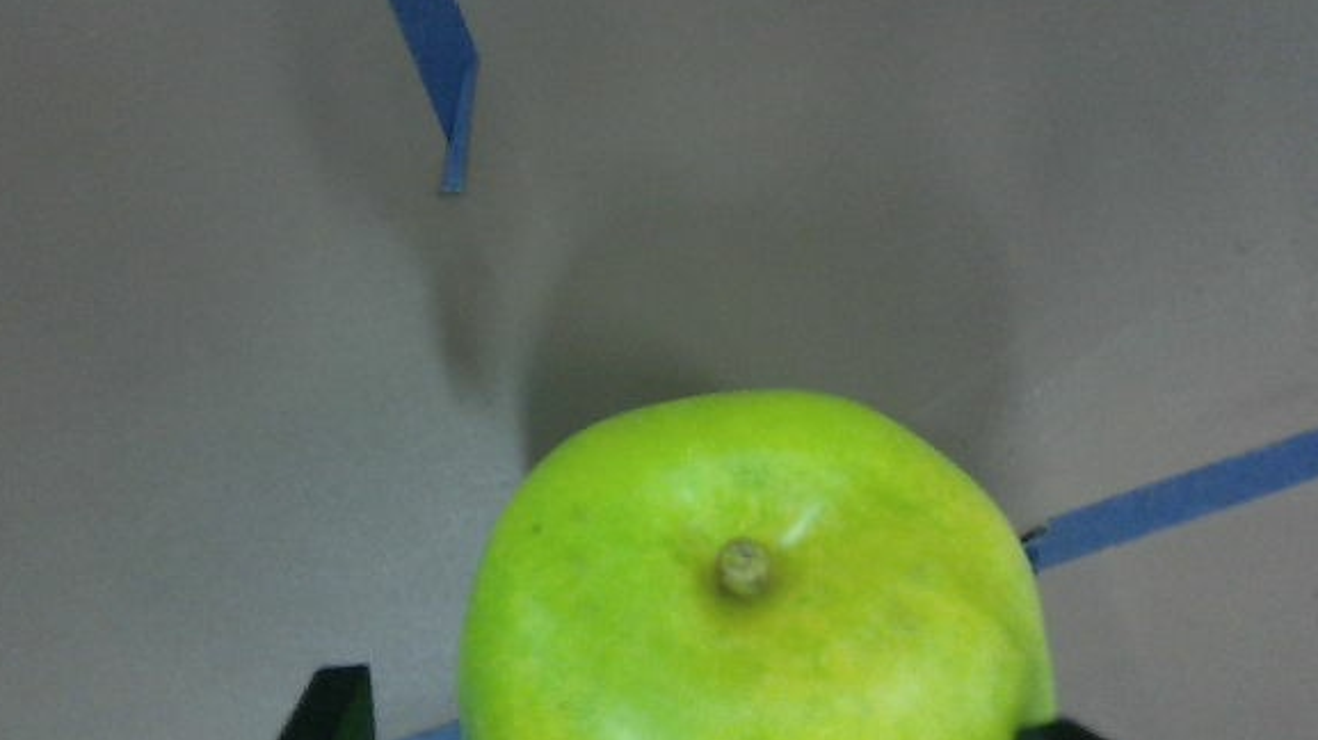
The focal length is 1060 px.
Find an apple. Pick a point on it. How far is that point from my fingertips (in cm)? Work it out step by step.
Where the fingertips would meet: at (688, 684), depth ~ 16.0 cm
Apple: at (754, 622), depth ~ 13.3 cm
Forward = object depth - fingertip depth = 13.3 - 16.0 = -2.7 cm
Right of the fingertips ~ 0.6 cm
Down from the fingertips ~ -1.8 cm
Straight-line distance = sqrt(forward**2 + right**2 + down**2) = sqrt((-2.7)**2 + 0.6**2 + (-1.8)**2) = 3.3 cm
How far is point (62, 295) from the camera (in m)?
0.180
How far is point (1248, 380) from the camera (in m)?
0.185
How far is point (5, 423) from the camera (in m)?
0.187
